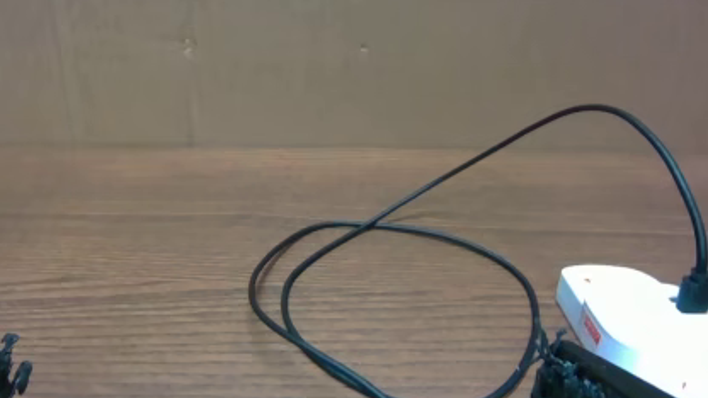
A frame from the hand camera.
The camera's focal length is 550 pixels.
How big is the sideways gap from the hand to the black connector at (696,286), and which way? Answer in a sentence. To line the gripper up with the black connector at (696,286), it needs to move 23.0 centimetres right.
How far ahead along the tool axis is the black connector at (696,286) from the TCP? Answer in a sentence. Depth-wise, along the approach, the black connector at (696,286) lies in front of the fingers by 17.5 centimetres.
